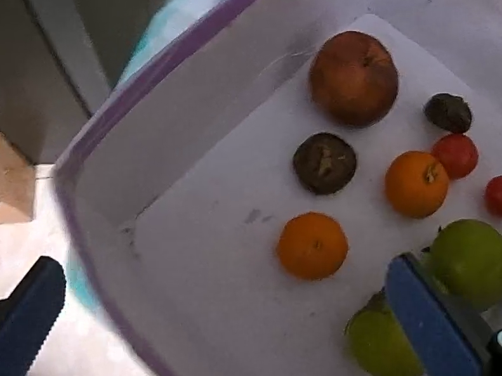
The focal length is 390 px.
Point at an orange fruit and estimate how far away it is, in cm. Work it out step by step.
Position in the image: (311, 249)
Edge pixels: (297, 277), (327, 216)
Apparent span = √((327 - 297)² + (277 - 216)²) = 68 px
Physical span ≈ 3.9 cm
Distance = focal length · physical span / apparent span = 390 · 3.9 / 68 = 22.4 cm
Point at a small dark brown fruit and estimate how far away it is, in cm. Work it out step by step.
Position in the image: (325, 160)
Edge pixels: (301, 182), (348, 143)
Apparent span = √((348 - 301)² + (182 - 143)²) = 61 px
Physical span ≈ 4.0 cm
Distance = focal length · physical span / apparent span = 390 · 4.0 / 61 = 25.6 cm
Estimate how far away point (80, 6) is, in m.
0.482
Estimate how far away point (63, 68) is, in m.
0.592
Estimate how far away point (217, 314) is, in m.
0.223
